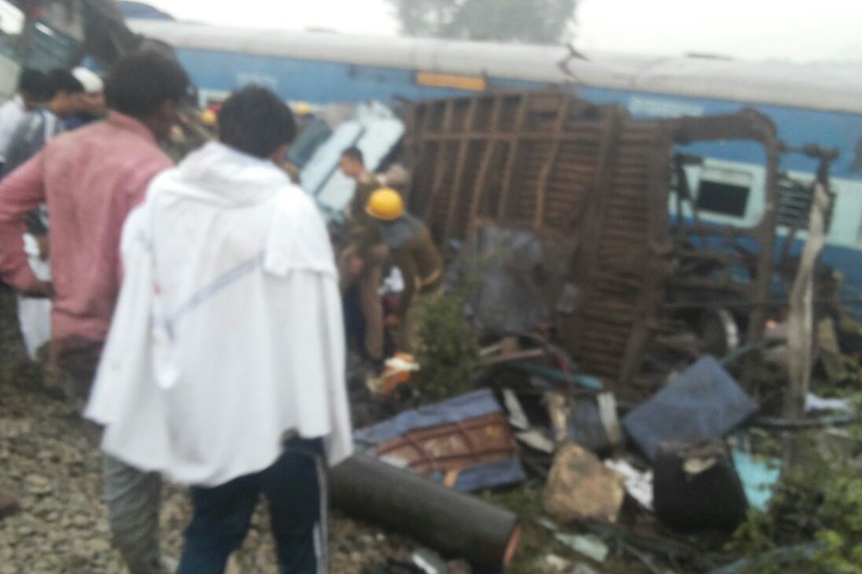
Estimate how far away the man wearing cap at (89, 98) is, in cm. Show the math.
Opposite edges: (80, 65), (72, 129)
Real span ≈ 38.6 cm
Apparent span = √((80 − 72)² + (129 − 65)²) = 64 px
Focal length ≈ 750 px
Distance from the camera = focal length × real span ÷ apparent span = 750 × 38.6 ÷ 64 = 452.3 cm
